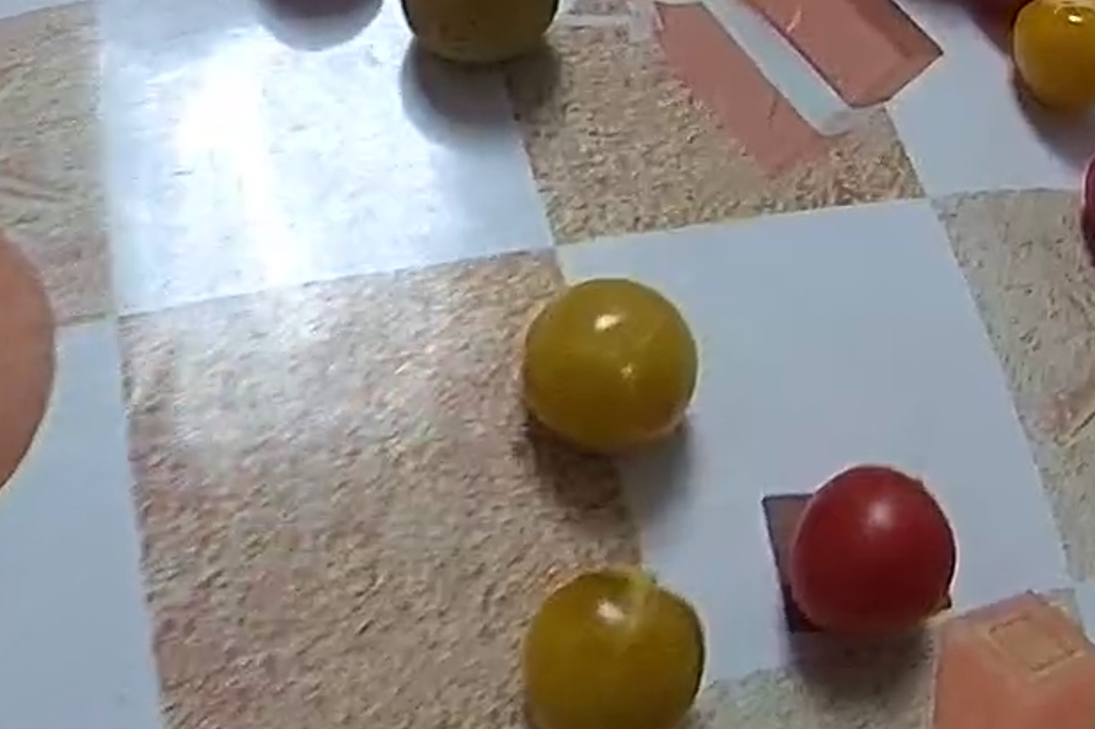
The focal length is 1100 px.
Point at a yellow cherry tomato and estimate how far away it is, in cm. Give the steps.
Pixel: (602, 359)
Edges: (522, 366), (696, 366)
Span in the image = 696 − 522 = 174 px
True span ≈ 2.2 cm
Depth = focal length × true span / span in the image = 1100 × 2.2 / 174 = 13.9 cm
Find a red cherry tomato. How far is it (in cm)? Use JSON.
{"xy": [868, 557], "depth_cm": 12.3}
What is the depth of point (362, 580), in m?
0.138
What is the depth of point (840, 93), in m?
0.164
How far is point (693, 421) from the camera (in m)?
0.145
